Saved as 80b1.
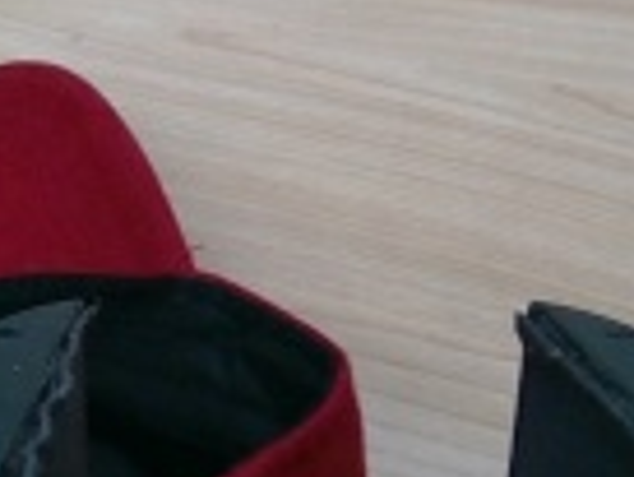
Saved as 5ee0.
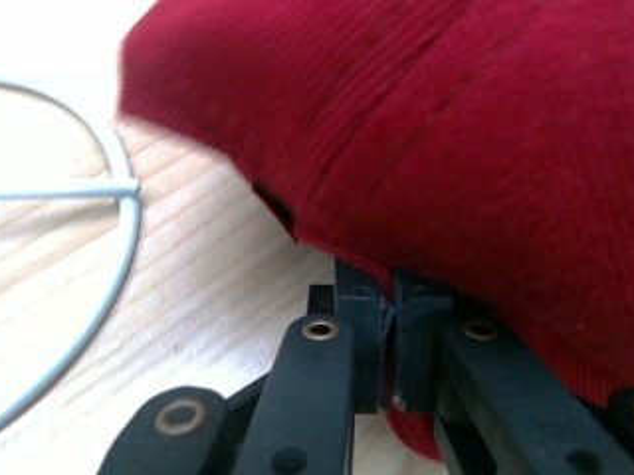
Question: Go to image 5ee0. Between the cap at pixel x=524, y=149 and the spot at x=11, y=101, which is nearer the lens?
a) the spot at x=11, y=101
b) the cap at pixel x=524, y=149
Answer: b

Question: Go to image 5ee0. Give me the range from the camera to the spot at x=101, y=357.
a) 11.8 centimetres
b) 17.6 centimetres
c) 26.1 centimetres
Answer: a

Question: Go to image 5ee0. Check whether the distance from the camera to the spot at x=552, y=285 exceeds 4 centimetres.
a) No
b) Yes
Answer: b

